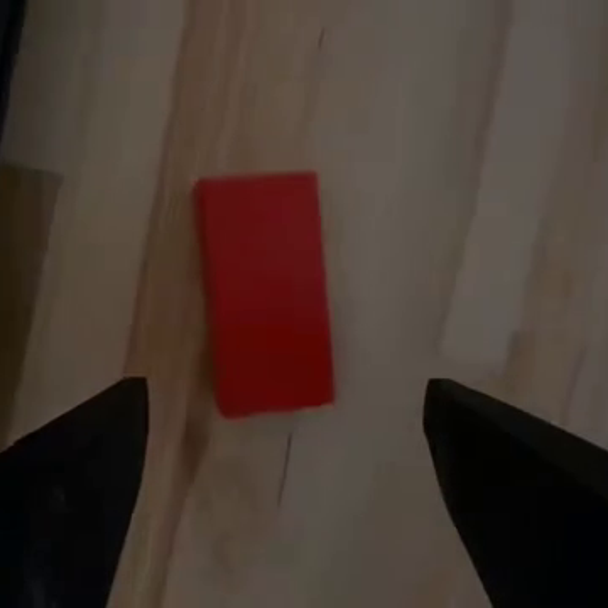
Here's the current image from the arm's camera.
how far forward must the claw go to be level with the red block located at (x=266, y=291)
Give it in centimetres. 3.3 cm.
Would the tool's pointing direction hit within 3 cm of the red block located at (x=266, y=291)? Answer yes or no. Yes.
